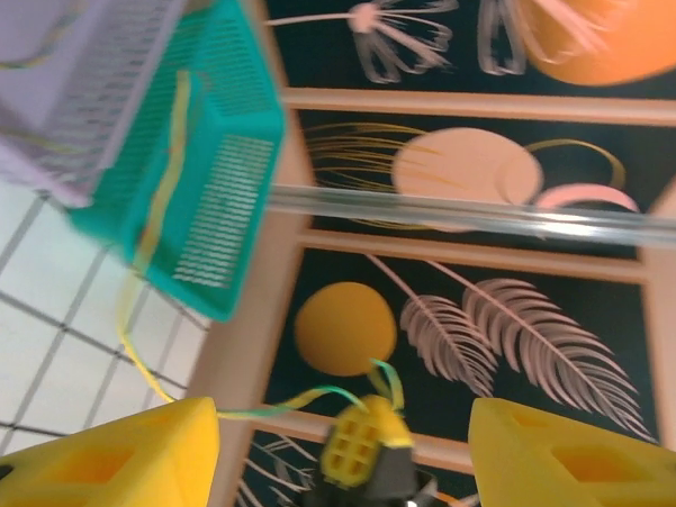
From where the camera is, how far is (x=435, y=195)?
33.51 inches

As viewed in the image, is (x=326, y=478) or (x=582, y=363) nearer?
(x=326, y=478)

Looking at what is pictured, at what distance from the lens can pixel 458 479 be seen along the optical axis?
654 mm

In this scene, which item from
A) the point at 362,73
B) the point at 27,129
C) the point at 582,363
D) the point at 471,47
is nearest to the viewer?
the point at 27,129

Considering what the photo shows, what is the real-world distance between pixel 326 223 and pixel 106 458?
0.85 metres

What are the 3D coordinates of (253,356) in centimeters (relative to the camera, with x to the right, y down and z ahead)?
(-15.1, 18.5, 79.4)

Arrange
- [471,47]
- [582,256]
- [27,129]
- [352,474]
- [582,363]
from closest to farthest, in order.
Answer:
[352,474] → [27,129] → [471,47] → [582,363] → [582,256]

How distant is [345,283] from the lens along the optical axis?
842 mm

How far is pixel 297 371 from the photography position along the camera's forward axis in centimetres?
77.2

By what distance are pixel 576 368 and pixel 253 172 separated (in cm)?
59.8

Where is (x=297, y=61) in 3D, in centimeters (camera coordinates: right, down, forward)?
(-5.9, -27.9, 64.6)

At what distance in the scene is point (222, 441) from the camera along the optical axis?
2.385 ft

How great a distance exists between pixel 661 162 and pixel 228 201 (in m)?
0.66

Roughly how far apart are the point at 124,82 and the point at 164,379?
0.42m

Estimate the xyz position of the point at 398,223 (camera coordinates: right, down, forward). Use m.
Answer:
(0.121, -0.060, 0.887)

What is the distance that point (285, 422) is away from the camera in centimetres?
73.2

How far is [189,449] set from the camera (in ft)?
0.26

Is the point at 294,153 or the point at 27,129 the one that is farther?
the point at 294,153

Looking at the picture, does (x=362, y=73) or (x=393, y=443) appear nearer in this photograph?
(x=393, y=443)

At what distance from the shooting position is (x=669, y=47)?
518mm

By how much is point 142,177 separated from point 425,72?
41.2 centimetres

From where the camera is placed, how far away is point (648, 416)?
25.82 inches

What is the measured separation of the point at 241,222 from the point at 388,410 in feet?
1.38
